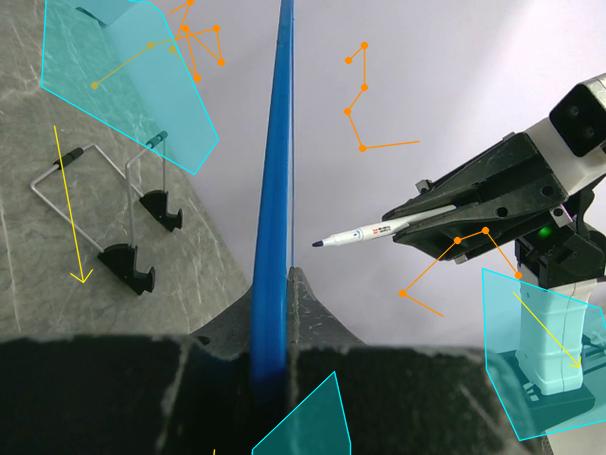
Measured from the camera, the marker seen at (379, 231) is 25 centimetres away.
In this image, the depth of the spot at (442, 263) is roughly 74 centimetres.
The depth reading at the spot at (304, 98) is 73 centimetres.
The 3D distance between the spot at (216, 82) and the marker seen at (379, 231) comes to 62 centimetres.
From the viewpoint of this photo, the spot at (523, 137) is 27 centimetres away.
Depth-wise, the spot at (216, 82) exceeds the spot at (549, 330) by 33 centimetres.
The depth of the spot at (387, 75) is 70 centimetres.
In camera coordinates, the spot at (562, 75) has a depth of 66 centimetres.
